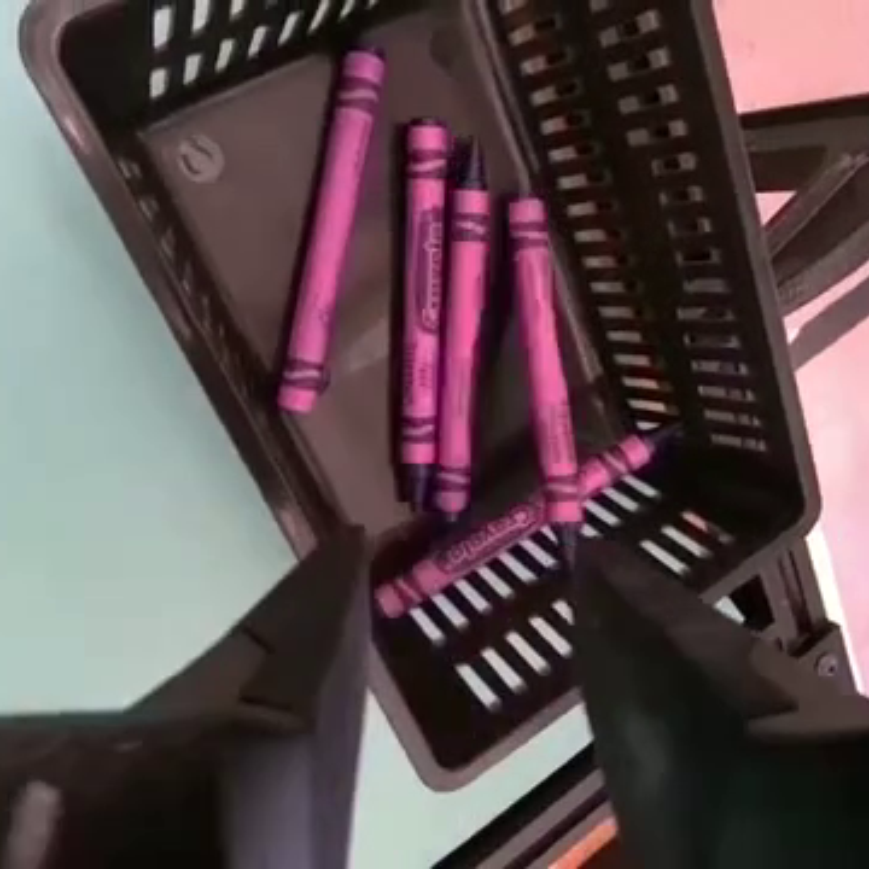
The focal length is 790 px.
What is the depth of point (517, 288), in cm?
18.9
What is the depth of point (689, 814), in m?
0.07
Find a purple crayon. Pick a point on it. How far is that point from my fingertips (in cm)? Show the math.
Where the fingertips would meet: at (477, 571), depth ≈ 10.9 cm
Purple crayon: at (305, 375), depth ≈ 16.6 cm
Ahead = object depth − fingertip depth = 16.6 − 10.9 = 5.7 cm
Right of the fingertips ≈ -3.1 cm
Down from the fingertips ≈ -3.2 cm
Straight-line distance = √(ahead² + right² + down²) = √(5.7² + (-3.1)² + (-3.2)²) = 7.2 cm
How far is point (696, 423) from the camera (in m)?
0.19
